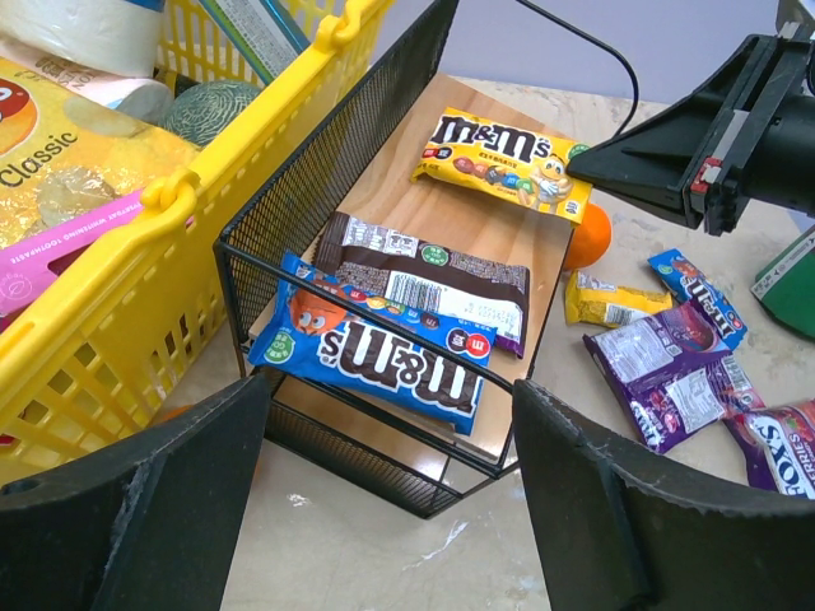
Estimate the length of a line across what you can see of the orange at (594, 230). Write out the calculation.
Actual size ~ 6.6 cm
Endpoints: (582, 267), (602, 208)
Size in pixels = sqrt((602 - 582)**2 + (267 - 208)**2) = 62 px
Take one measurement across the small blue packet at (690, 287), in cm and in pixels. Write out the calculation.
Actual size ~ 13.6 cm
Endpoints: (657, 254), (742, 339)
Size in pixels = sqrt((742 - 657)**2 + (339 - 254)**2) = 120 px
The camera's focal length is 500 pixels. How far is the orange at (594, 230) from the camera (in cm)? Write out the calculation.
Depth = focal length * actual size / size in pixels = 500 * 6.6 / 62 = 53.2 cm
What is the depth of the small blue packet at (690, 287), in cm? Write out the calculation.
Depth = focal length * actual size / size in pixels = 500 * 13.6 / 120 = 56.7 cm
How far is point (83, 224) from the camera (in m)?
0.284
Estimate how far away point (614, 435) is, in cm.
10.0
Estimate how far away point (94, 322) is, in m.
0.190
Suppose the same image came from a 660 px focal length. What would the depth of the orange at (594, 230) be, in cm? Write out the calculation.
Depth = focal length * actual size / size in pixels = 660 * 6.6 / 62 = 70.3 cm
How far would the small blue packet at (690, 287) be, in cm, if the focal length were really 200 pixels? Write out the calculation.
Depth = focal length * actual size / size in pixels = 200 * 13.6 / 120 = 22.7 cm
